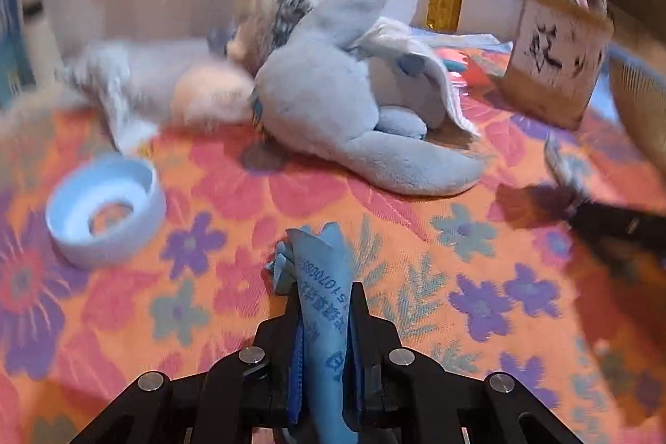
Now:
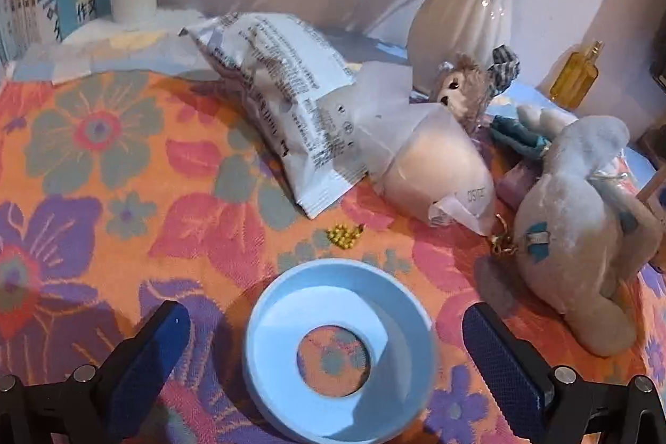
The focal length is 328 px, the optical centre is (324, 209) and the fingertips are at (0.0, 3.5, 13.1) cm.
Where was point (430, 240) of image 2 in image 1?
[207, 142]
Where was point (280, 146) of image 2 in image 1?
[107, 119]
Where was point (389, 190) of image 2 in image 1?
[173, 119]
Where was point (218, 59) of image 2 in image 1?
[73, 83]
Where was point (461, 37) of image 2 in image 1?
[257, 0]
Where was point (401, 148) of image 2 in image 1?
[169, 89]
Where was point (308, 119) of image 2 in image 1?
[115, 95]
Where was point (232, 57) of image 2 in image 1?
[80, 78]
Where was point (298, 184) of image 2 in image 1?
[115, 137]
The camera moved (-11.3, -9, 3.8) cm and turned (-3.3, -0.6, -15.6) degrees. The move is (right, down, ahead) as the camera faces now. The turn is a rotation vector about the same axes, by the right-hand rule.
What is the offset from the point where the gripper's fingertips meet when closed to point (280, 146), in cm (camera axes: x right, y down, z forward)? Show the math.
In image 1: (107, 119)
Lens distortion: too large to triangulate
Depth by eye: about 15.8 cm
Right of the camera = (x - centre x) * depth / focal length = (280 - 324) * 15.8 / 328 = -2.1 cm
Down from the camera = (y - centre y) * depth / focal length = (146 - 209) * 15.8 / 328 = -3.0 cm
Offset = (right, down, depth) - fingertips = (-2.1, -3.0, 15.8) - (0.0, 3.5, 13.1) = (-2.1, -6.5, 2.7) cm
If I closed now, would that point be between the fingertips? no
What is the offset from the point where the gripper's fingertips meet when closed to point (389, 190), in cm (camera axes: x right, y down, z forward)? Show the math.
In image 1: (173, 119)
Lens distortion: too large to triangulate
Depth by eye: about 16.2 cm
Right of the camera = (x - centre x) * depth / focal length = (389 - 324) * 16.2 / 328 = 3.2 cm
Down from the camera = (y - centre y) * depth / focal length = (190 - 209) * 16.2 / 328 = -0.9 cm
Offset = (right, down, depth) - fingertips = (3.2, -0.9, 16.2) - (0.0, 3.5, 13.1) = (3.2, -4.4, 3.1) cm
If I closed now, would that point be between the fingertips? no
